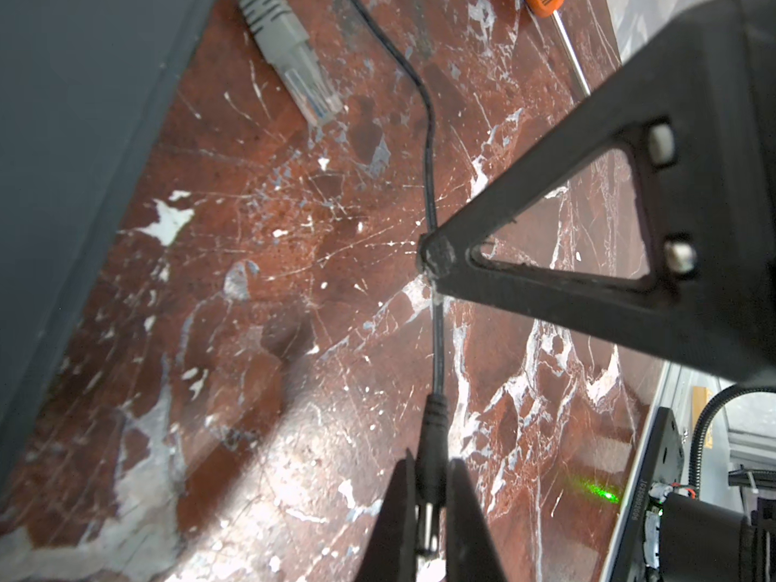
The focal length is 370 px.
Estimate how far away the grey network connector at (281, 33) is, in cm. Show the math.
Actual size ≈ 1.5 cm
Opposite edges: (259, 48), (300, 23)
Size in the image = √((300 − 259)² + (48 − 23)²) = 48 px
Depth = focal length × actual size ÷ size in the image = 370 × 1.5 ÷ 48 = 11.6 cm
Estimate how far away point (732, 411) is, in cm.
57.0
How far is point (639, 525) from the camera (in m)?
0.281
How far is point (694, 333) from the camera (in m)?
0.073
